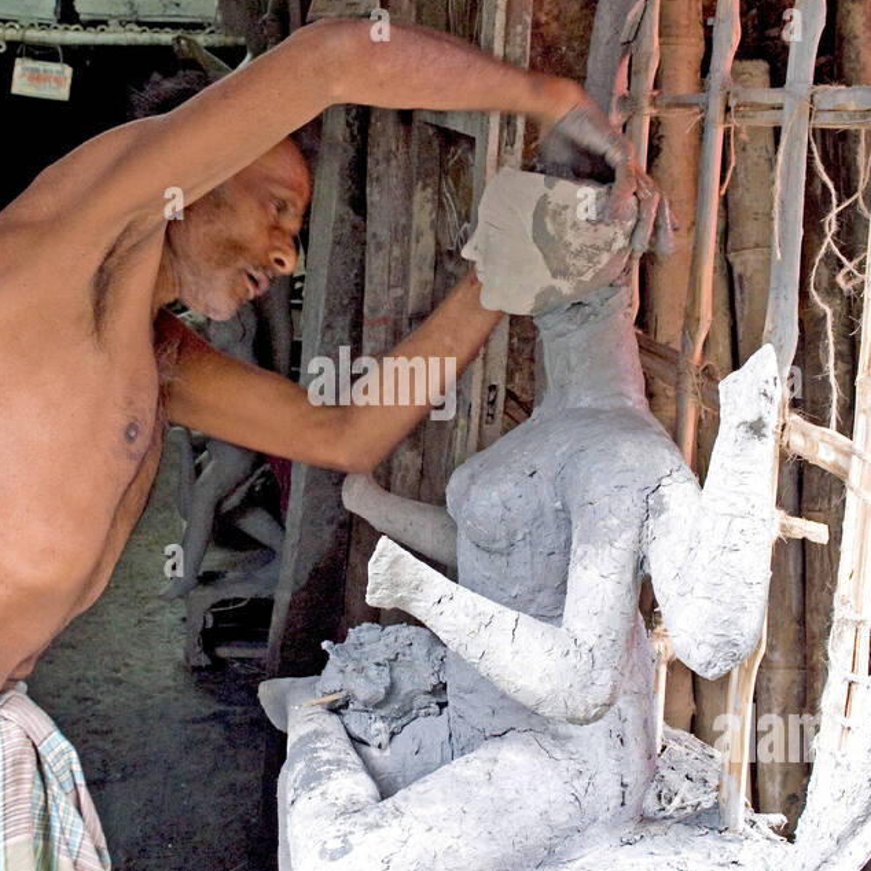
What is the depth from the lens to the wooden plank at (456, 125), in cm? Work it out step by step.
Edge pixels: (413, 112), (486, 128)
True span across the line of sight ~ 16.9 cm
Span in the image = sqrt((486 - 413)**2 + (128 - 112)**2) = 75 px
Focal length ~ 1250 px
Distance from the camera = focal length * true span / span in the image = 1250 * 16.9 / 75 = 281.7 cm
